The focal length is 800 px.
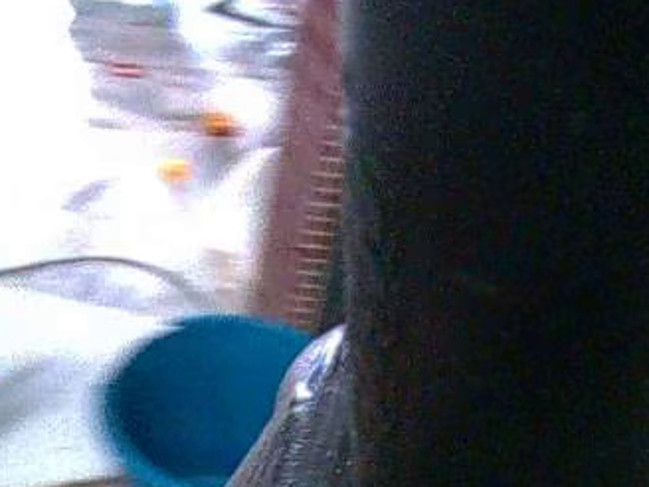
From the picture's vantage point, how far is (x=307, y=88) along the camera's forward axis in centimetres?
82.8

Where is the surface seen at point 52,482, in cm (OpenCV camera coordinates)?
(-30.8, 27.3, 91.9)

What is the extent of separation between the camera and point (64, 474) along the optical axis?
92.8 centimetres

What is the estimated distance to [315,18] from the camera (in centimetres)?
79.1

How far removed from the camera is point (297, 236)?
2.930 ft

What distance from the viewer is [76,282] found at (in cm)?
121.6

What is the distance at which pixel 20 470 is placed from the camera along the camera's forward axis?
0.93 metres

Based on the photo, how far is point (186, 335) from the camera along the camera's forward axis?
33.06 inches

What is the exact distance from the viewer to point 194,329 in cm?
84.2

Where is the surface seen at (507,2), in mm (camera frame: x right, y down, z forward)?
(10, -13, 45)

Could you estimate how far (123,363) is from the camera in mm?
774
